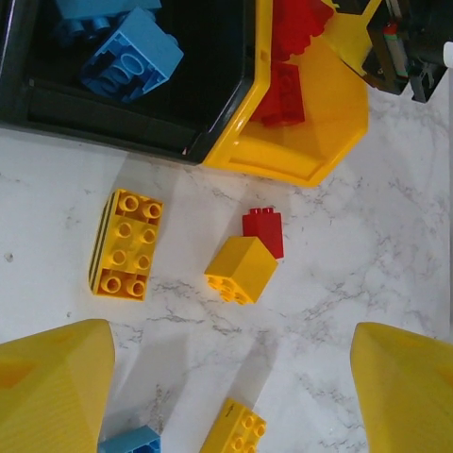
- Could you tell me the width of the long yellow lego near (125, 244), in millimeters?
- 35 mm
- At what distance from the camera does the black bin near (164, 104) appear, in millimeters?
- 256 mm
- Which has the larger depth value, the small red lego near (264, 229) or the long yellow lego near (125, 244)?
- the small red lego
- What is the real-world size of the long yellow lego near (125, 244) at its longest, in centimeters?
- 6.3 cm
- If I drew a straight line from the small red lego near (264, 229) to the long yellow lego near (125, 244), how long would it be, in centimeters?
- 11.8 cm
